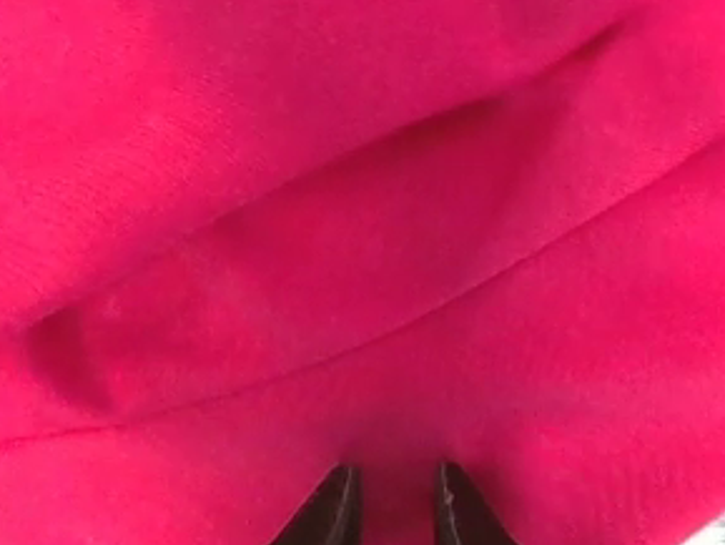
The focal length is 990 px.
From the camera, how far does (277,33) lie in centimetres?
12.1

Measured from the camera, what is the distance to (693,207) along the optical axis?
0.13m

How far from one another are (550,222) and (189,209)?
4.7 centimetres

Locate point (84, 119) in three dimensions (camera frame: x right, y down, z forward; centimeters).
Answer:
(-3.4, -1.8, 12.3)

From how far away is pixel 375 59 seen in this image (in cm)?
12.1

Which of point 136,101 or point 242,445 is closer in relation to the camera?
point 136,101

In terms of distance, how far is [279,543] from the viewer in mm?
107

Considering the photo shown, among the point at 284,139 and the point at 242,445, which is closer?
the point at 284,139

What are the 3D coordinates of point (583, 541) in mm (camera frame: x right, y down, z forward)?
(33, 40, 142)

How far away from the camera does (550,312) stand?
13.5 cm

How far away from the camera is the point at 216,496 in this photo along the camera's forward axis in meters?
0.15

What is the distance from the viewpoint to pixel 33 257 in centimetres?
12.7

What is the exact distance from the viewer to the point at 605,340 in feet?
0.44

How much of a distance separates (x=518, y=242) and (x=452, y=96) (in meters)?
0.02

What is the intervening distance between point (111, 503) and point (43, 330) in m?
0.03

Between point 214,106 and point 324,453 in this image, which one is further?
point 324,453

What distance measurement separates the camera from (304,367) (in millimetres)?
140

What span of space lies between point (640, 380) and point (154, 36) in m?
0.08

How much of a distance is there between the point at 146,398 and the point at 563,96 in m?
0.07

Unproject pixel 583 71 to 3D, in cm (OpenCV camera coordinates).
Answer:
(2.8, -2.5, 12.7)

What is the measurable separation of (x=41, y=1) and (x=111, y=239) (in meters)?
0.03
